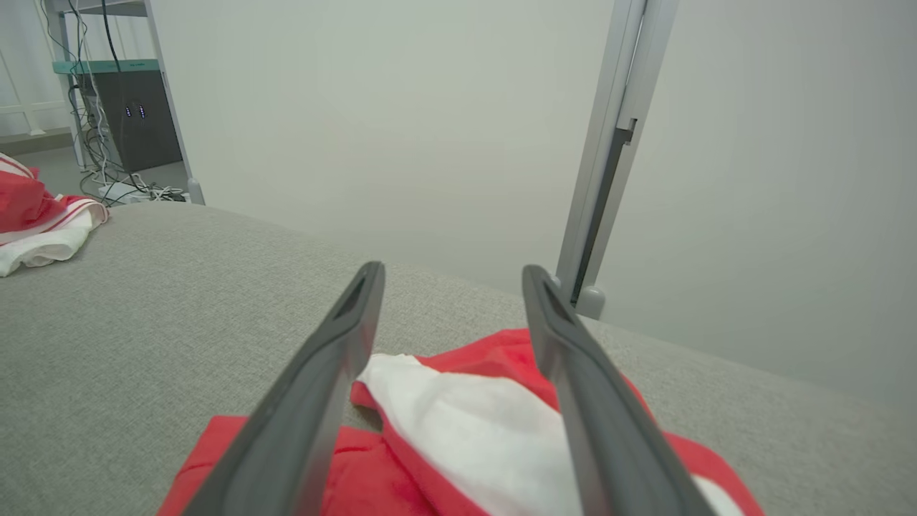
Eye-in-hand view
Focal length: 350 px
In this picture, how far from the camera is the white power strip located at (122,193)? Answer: Approx. 133.0 cm.
